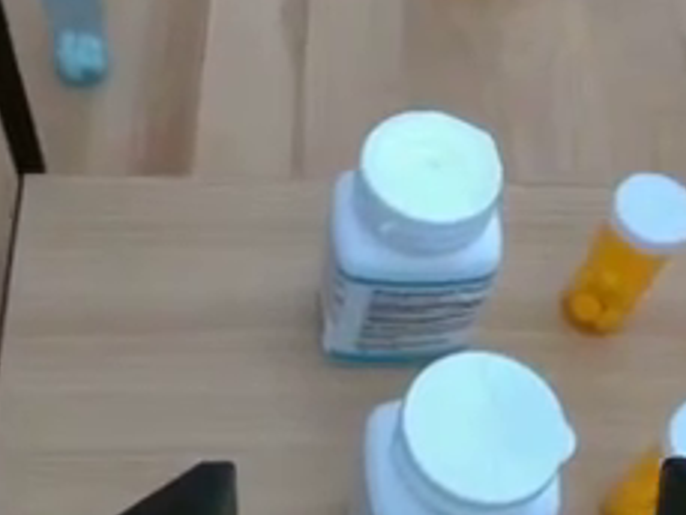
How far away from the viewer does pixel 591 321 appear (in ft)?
1.095

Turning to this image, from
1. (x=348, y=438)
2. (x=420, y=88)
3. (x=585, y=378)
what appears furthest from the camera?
(x=420, y=88)

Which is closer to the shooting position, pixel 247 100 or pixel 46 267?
pixel 46 267

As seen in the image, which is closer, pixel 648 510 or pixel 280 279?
pixel 648 510

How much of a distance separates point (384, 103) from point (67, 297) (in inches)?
7.37

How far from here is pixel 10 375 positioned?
307 millimetres

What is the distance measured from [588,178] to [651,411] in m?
0.144

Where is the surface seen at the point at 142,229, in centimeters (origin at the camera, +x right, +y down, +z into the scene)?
(-7.0, -0.9, 34.3)

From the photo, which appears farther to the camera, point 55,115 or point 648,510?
point 55,115

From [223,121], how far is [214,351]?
0.482ft

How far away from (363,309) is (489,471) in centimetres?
8.5

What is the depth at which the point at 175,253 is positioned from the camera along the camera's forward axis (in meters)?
0.339

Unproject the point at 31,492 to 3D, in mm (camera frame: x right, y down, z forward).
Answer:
(-94, 71, 287)

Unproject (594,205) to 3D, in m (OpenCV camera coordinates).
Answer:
(0.096, -0.019, 0.370)

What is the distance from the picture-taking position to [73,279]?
0.329 meters

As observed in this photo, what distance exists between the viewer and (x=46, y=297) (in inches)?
12.75

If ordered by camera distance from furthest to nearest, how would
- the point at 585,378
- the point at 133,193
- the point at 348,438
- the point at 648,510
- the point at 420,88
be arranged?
the point at 420,88 > the point at 133,193 > the point at 585,378 > the point at 348,438 > the point at 648,510

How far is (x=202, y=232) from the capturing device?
345mm

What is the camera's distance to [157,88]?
1.449 ft

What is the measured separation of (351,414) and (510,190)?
0.113 meters

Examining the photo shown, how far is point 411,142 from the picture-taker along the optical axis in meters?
0.269

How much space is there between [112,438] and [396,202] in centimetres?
11.9

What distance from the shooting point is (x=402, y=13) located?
1.587ft
